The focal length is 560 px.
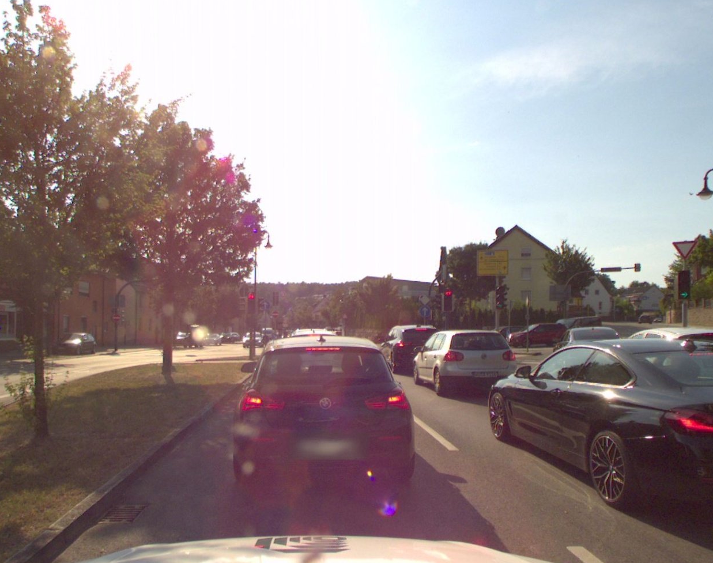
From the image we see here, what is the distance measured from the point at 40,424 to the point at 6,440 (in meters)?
0.61

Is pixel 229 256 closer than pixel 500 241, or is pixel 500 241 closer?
pixel 229 256

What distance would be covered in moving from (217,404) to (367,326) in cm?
6265

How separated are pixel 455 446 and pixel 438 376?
18.2 ft

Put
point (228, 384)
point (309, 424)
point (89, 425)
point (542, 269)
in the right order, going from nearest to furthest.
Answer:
1. point (309, 424)
2. point (89, 425)
3. point (228, 384)
4. point (542, 269)

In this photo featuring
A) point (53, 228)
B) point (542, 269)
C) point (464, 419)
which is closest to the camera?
point (53, 228)

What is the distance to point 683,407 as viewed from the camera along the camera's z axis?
4.35m

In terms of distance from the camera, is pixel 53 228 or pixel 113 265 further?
pixel 113 265

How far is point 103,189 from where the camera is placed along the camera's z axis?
245 inches

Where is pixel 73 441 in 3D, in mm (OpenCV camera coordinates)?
(-3545, 1960, 6462)

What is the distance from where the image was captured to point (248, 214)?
16687mm

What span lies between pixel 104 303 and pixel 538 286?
49.8m

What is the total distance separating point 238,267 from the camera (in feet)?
55.5

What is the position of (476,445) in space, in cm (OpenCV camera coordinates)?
(148, 208, 719)

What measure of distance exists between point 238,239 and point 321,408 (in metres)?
12.7

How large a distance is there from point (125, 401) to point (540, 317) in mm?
52270

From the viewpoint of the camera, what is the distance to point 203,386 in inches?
522

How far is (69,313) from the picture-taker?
143 ft

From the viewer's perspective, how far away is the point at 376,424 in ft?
16.2

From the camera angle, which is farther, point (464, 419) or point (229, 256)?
point (229, 256)

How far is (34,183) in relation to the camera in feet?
18.7

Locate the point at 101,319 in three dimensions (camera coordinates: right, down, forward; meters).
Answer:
(-24.39, 3.55, 50.33)

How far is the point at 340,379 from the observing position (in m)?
5.03
